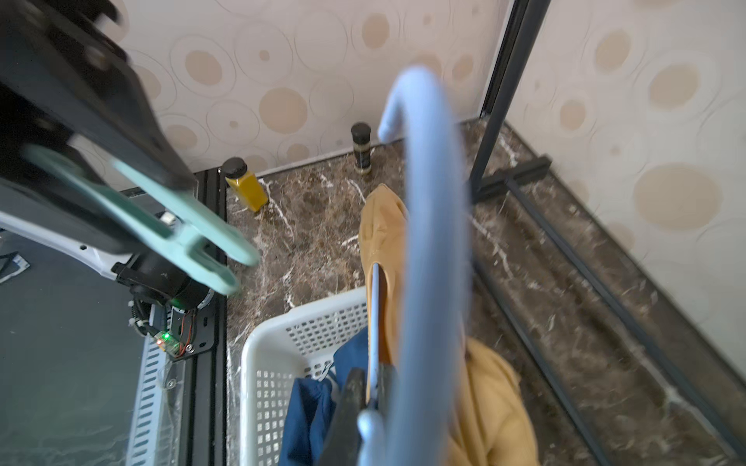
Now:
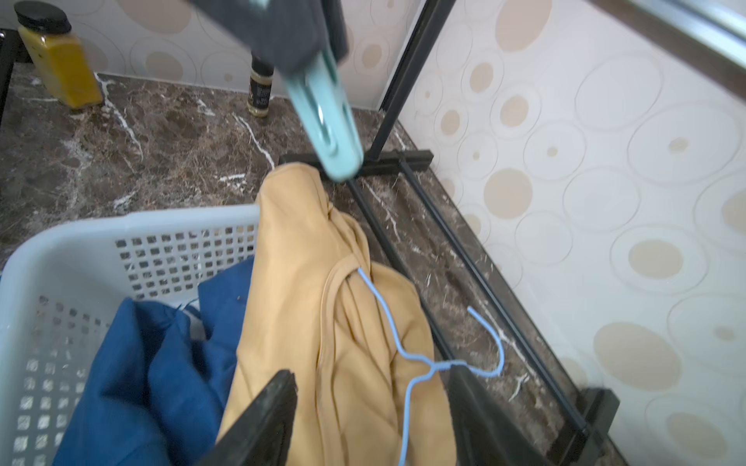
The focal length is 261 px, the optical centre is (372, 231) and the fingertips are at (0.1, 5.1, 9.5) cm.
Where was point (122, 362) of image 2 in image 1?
[296, 432]
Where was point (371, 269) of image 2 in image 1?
[466, 351]
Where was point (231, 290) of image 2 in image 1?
[352, 359]
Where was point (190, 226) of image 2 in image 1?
[325, 312]
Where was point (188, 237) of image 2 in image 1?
[324, 318]
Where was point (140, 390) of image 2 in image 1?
[306, 450]
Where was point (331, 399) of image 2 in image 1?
out of view
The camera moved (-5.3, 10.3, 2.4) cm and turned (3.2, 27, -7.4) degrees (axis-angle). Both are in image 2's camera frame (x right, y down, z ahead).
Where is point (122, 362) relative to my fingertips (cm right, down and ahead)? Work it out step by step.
In image 1: (296, 432)
Lens distortion: small, but non-square pixels can throw off triangulation
Depth by eye ~ 14.8 cm
Right of the camera ~ -14.2 cm
Down from the camera ~ 7.0 cm
From the fingertips = (right, down, depth) - fingertips = (-14.2, 7.0, 14.8) - (0.1, 5.1, 9.5) = (-14.3, 1.9, 5.3) cm
Between the fingers? no
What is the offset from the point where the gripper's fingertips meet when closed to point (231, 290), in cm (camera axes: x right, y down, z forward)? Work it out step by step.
In image 1: (352, 359)
Lens distortion: small, but non-square pixels can throw off triangulation
Depth by eye ~ 22.4 cm
Right of the camera ~ -12.1 cm
Down from the camera ~ 4.8 cm
From the fingertips = (right, down, depth) - fingertips = (-12.1, 4.8, 22.4) - (0.1, 5.1, 9.5) = (-12.2, -0.3, 12.9) cm
Between the fingers? no
